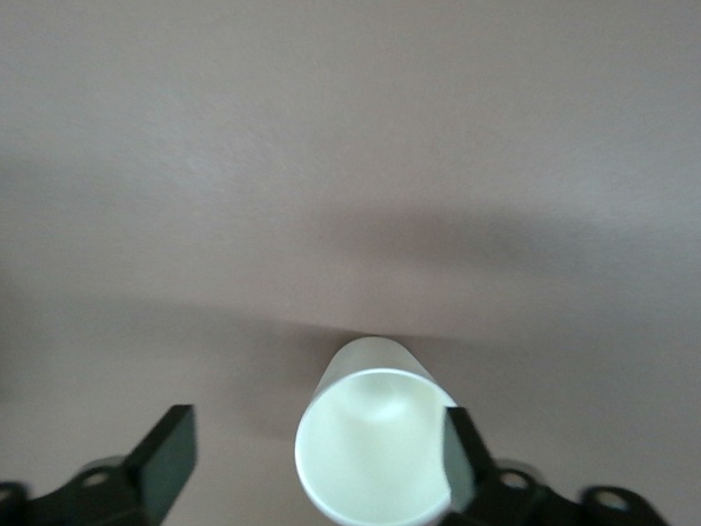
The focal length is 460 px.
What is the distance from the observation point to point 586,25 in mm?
250

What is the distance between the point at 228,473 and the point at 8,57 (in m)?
0.275

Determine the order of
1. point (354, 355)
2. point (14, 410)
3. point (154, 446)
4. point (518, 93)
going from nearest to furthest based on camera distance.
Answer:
point (154, 446) < point (354, 355) < point (518, 93) < point (14, 410)

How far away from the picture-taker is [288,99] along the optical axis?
0.255 m

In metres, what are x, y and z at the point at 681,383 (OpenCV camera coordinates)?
(0.205, 0.074, 0.281)

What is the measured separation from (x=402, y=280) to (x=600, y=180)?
0.419 ft

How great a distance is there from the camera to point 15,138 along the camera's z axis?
0.256 m

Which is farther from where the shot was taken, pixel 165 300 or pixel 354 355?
pixel 165 300

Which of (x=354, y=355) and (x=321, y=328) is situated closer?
(x=354, y=355)

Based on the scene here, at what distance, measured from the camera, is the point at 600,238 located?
0.268m

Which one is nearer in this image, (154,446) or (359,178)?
(154,446)

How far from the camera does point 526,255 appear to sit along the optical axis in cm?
26.9

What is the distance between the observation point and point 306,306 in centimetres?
27.2

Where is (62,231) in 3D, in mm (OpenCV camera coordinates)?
(-169, -19, 264)

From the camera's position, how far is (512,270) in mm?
270

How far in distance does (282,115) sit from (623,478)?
30.8 centimetres

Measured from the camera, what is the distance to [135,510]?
0.292 ft

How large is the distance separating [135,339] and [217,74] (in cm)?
16.3

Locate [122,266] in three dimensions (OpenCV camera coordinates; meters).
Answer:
(-0.135, 0.002, 0.267)

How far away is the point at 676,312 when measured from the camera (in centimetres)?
27.5

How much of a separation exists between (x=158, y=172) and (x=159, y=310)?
0.266 feet

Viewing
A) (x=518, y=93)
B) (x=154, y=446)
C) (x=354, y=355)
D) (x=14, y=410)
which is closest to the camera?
(x=154, y=446)

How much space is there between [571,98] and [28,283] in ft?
1.095
